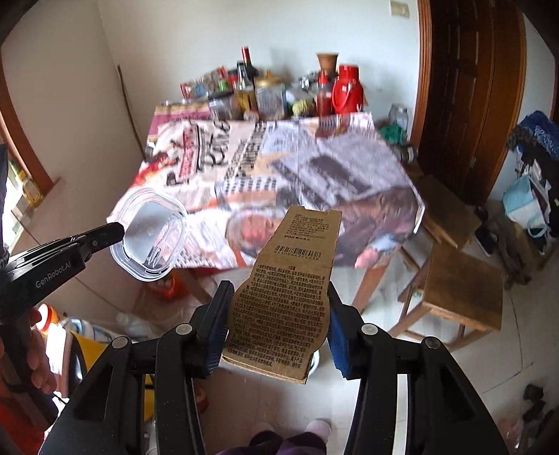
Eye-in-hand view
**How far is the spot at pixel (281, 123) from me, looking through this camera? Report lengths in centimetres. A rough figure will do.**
68

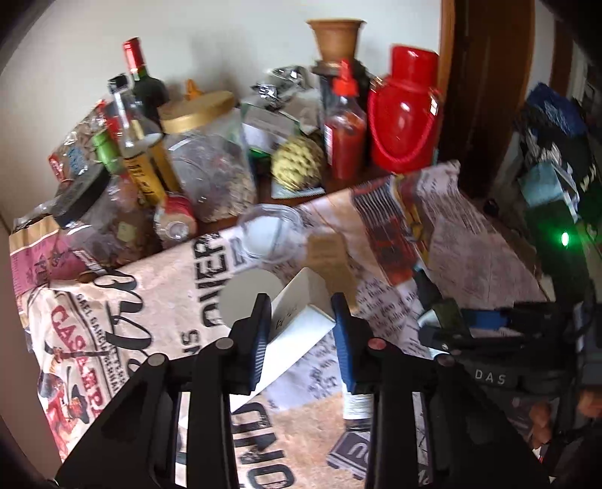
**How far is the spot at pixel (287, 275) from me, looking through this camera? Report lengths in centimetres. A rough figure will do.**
24

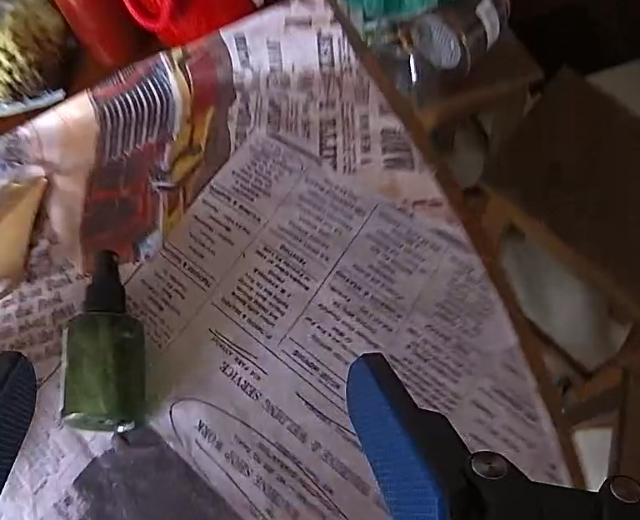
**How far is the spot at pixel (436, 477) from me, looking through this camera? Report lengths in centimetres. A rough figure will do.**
8

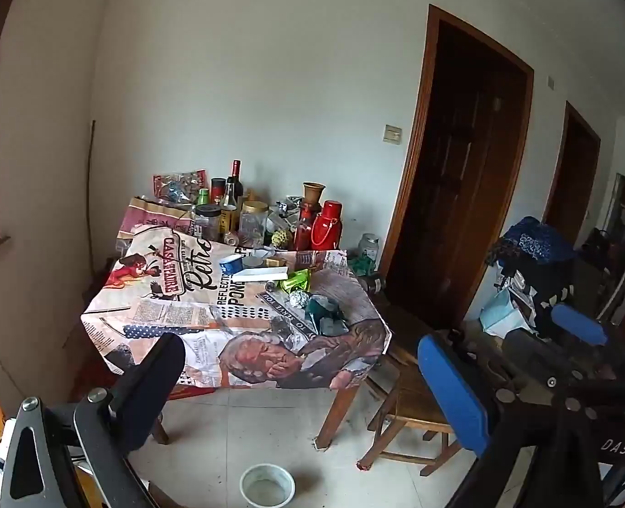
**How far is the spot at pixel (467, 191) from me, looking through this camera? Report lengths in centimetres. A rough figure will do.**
179

